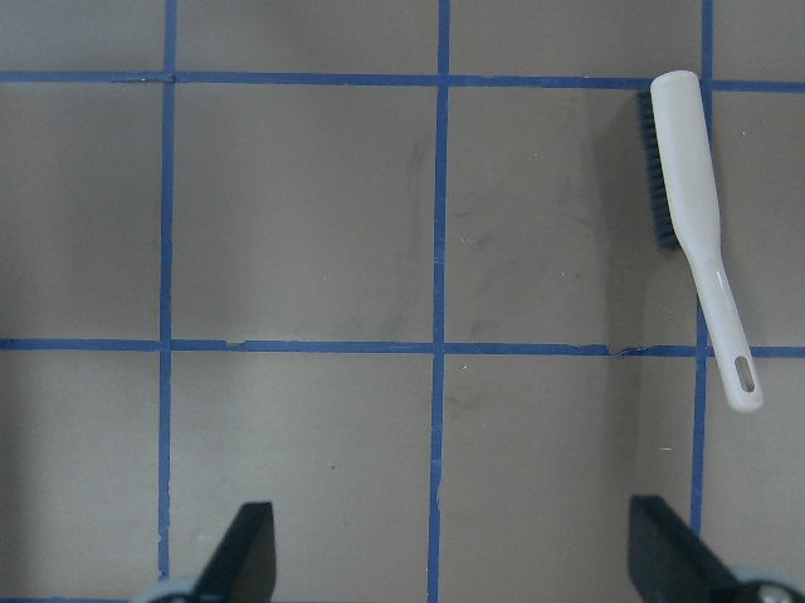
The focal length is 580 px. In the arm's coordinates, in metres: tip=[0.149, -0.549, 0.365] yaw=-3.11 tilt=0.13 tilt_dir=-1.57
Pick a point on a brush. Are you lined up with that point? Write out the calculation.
Brush: pixel (674, 131)
Going straight down, the gripper lands at: (419, 379)
Offset right in the image ≈ 0.210 m
Offset up in the image ≈ 0.203 m
Image right, in the arm's axes = (cos(yaw), sin(yaw)) = (cos(-3.11), sin(-3.11)) = (-1.000, -0.032)
Image up, in the arm's axes = (-sin(yaw), cos(yaw)) = (0.032, -1.000)
Move = offset right × image right + offset up × image up = 0.210 × (-1.000, -0.032) + 0.203 × (0.032, -1.000) = (-0.204, -0.210) m
New position = tip + move = (0.149, -0.549) + (-0.204, -0.210) = (-0.055, -0.759) m
Length of the move = √((-0.204)² + (-0.210)²) = 0.293 m
Lined up (within 0.02 m)? 0.293 ≥ 0.02, so no
